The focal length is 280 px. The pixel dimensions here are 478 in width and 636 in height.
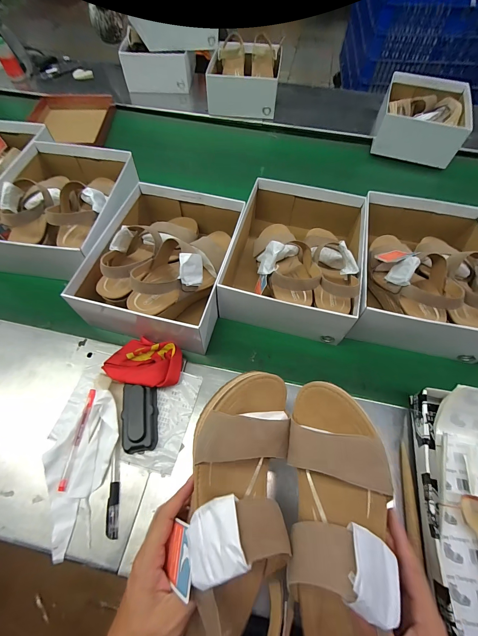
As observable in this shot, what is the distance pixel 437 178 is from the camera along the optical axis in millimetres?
811

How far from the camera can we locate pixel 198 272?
48.6cm

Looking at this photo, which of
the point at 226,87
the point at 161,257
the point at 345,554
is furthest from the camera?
the point at 226,87

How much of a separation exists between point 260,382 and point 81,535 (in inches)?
12.94

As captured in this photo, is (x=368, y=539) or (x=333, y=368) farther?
(x=333, y=368)

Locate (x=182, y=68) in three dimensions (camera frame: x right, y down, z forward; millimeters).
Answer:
(-188, -831, 932)

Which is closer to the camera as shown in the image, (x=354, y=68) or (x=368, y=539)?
(x=368, y=539)

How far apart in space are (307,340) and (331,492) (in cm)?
28.0

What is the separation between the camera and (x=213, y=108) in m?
0.889

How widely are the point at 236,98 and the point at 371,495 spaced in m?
1.052

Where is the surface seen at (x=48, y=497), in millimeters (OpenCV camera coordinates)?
(-263, 248, 387)

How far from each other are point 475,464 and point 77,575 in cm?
122.6

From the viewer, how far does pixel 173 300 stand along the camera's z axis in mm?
477

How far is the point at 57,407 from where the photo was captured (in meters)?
0.452

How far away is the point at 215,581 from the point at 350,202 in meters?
0.644

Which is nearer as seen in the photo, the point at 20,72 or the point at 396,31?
the point at 20,72

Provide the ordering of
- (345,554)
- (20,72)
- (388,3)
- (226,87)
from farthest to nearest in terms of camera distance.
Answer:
(388,3)
(20,72)
(226,87)
(345,554)

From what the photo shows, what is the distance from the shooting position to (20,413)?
1.467 ft

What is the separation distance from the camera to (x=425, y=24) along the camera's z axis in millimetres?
1627

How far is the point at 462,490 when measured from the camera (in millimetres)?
393

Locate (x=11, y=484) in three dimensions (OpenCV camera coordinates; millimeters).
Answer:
(-323, 237, 397)

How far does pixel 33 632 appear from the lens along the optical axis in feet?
2.886

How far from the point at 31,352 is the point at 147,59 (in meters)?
1.011
